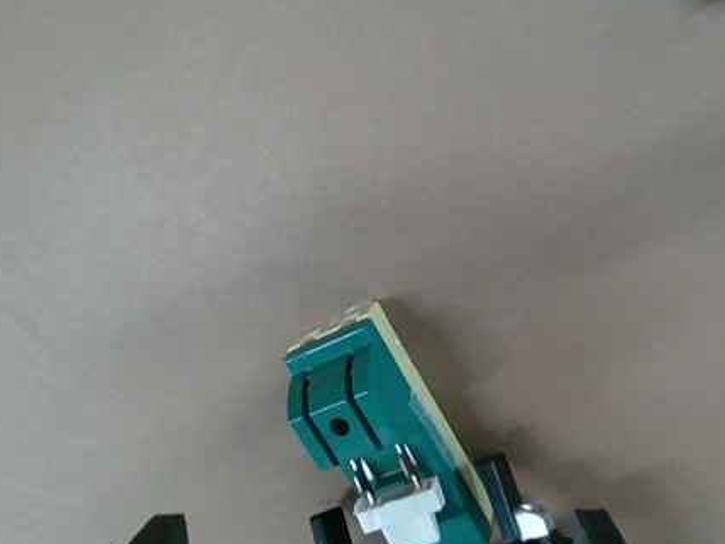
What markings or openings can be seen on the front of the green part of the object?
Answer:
It has two long dark slots with a small round hole between them.
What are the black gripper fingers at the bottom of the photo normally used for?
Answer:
They are used for grasping and holding objects.
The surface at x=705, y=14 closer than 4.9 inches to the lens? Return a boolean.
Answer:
False
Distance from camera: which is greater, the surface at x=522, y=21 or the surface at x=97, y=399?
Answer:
The surface at x=97, y=399.
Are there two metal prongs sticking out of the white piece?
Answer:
Yes, two shiny metal prongs stick out of the white piece.
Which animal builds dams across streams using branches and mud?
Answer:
The beaver builds dams from branches and mud.
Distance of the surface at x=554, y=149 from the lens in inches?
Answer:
9.9 inches.
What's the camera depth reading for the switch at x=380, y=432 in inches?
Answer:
10.4 inches.
